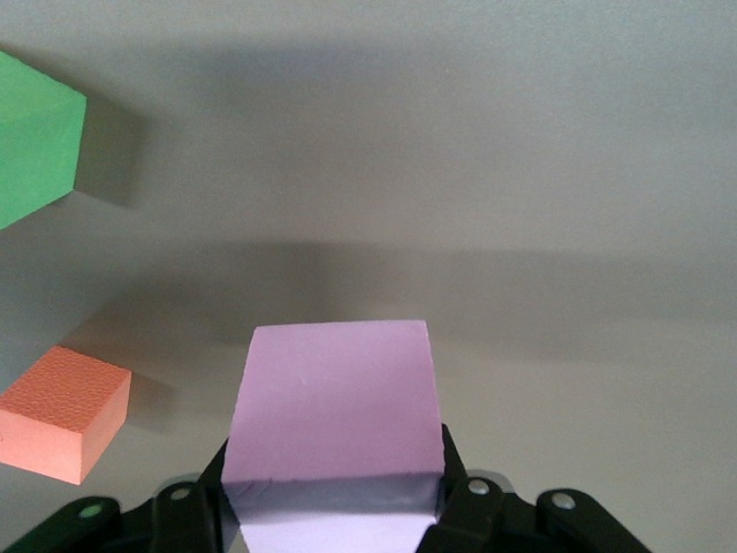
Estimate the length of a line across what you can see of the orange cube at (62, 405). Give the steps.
Actual size ≈ 8.7 cm
Edges: (40, 472), (80, 354)
Apparent size = √((80 − 40)² + (472 − 354)²) = 125 px
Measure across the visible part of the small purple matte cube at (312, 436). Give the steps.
Actual size ≈ 6.2 cm
Edges: (230, 436), (441, 436)
Apparent size = 441 − 230 = 211 px
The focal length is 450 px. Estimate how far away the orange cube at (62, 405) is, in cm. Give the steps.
Depth = focal length × actual size / apparent size = 450 × 8.7 / 125 = 31.3 cm
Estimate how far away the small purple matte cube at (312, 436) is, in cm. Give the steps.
Depth = focal length × actual size / apparent size = 450 × 6.2 / 211 = 13.2 cm
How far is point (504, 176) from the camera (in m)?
0.23
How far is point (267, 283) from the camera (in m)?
0.28
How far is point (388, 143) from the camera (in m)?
0.23
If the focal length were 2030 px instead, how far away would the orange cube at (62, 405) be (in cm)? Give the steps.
Depth = focal length × actual size / apparent size = 2030 × 8.7 / 125 = 141.3 cm
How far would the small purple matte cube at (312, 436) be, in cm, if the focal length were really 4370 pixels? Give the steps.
Depth = focal length × actual size / apparent size = 4370 × 6.2 / 211 = 128.4 cm
